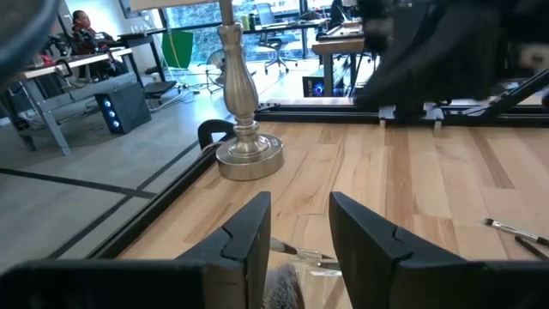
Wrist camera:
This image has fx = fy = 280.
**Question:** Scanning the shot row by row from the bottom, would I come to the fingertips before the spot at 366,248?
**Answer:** no

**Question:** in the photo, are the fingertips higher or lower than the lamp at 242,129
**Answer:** lower

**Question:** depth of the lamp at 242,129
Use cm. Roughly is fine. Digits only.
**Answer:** 48

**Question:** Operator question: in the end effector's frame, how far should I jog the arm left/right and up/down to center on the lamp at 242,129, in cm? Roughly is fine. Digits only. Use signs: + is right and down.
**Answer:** -7, 6

